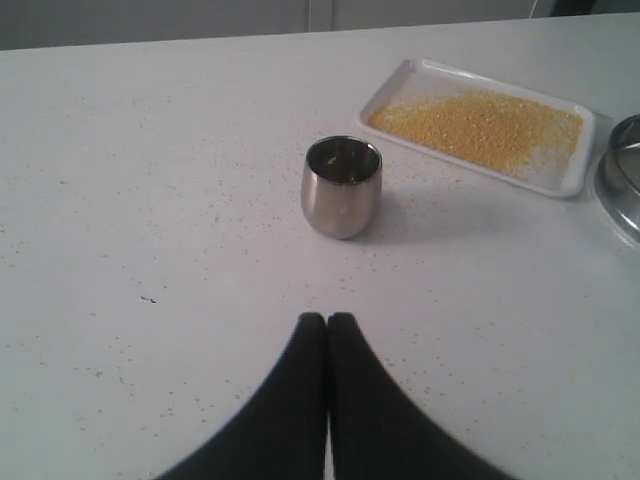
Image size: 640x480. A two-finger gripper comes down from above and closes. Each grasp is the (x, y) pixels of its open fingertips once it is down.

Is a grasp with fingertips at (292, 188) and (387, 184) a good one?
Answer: Yes

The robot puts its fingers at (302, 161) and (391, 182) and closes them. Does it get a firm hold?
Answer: Yes

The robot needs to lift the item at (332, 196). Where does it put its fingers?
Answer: [[292, 178], [391, 189]]

